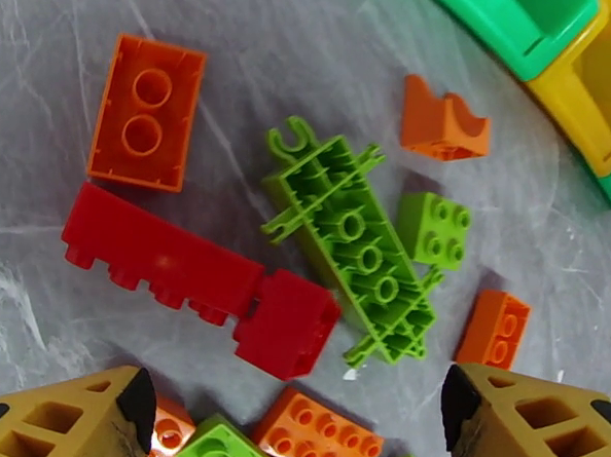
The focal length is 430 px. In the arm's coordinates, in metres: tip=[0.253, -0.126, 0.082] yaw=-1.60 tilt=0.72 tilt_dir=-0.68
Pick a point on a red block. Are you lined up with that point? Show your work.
Red block: pixel (288, 325)
Spot straight below the gripper: (245, 340)
Gap right in the picture ≈ 0.013 m
Gap up in the picture ≈ 0.005 m
Picture right, in the arm's axes = (cos(yaw), sin(yaw)) = (cos(-1.60), sin(-1.60)) = (-0.029, -1.000)
Picture up, in the arm's axes = (-sin(yaw), cos(yaw)) = (1.000, -0.029)
Move = gap right * picture right + gap up * picture up = 0.013 * (-0.029, -1.000) + 0.005 * (1.000, -0.029) = (0.005, -0.013) m
New position = tip + move = (0.253, -0.126) + (0.005, -0.013) = (0.258, -0.139) m
Length of the move = sqrt(0.005^2 + (-0.013)^2) = 0.014 m
Lined up (within 0.02 m)? 0.014 < 0.02, so yes
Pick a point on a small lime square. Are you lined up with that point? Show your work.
Small lime square: pixel (434, 229)
Spot straight below the gripper: (245, 340)
Gap right in the picture ≈ 0.098 m
Gap up in the picture ≈ 0.033 m
Picture right, in the arm's axes = (cos(yaw), sin(yaw)) = (cos(-1.60), sin(-1.60)) = (-0.029, -1.000)
Picture up, in the arm's axes = (-sin(yaw), cos(yaw)) = (1.000, -0.029)
Move = gap right * picture right + gap up * picture up = 0.098 * (-0.029, -1.000) + 0.033 * (1.000, -0.029) = (0.030, -0.099) m
New position = tip + move = (0.253, -0.126) + (0.030, -0.099) = (0.283, -0.225) m
Length of the move = sqrt(0.030^2 + (-0.099)^2) = 0.103 m
Lined up (within 0.02 m)? 0.103 >= 0.02, so no
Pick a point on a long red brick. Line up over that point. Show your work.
Long red brick: pixel (159, 248)
Spot straight below the gripper: (245, 340)
Gap right in the picture ≈ -0.025 m
Gap up in the picture ≈ 0.030 m
Picture right, in the arm's axes = (cos(yaw), sin(yaw)) = (cos(-1.60), sin(-1.60)) = (-0.029, -1.000)
Picture up, in the arm's axes = (-sin(yaw), cos(yaw)) = (1.000, -0.029)
Move = gap right * picture right + gap up * picture up = -0.025 * (-0.029, -1.000) + 0.030 * (1.000, -0.029) = (0.031, 0.024) m
New position = tip + move = (0.253, -0.126) + (0.031, 0.024) = (0.284, -0.102) m
Length of the move = sqrt(0.031^2 + 0.024^2) = 0.039 m
Lined up to begin with (within 0.02 m)? 0.039 >= 0.02, so no
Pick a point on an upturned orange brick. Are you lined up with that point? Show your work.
Upturned orange brick: pixel (147, 112)
Spot straight below the gripper: (245, 340)
Gap right in the picture ≈ -0.028 m
Gap up in the picture ≈ 0.073 m
Picture right, in the arm's axes = (cos(yaw), sin(yaw)) = (cos(-1.60), sin(-1.60)) = (-0.029, -1.000)
Picture up, in the arm's axes = (-sin(yaw), cos(yaw)) = (1.000, -0.029)
Move = gap right * picture right + gap up * picture up = -0.028 * (-0.029, -1.000) + 0.073 * (1.000, -0.029) = (0.074, 0.026) m
New position = tip + move = (0.253, -0.126) + (0.074, 0.026) = (0.327, -0.100) m
Length of the move = sqrt(0.074^2 + 0.026^2) = 0.078 m
Lined up (within 0.02 m)? 0.078 >= 0.02, so no
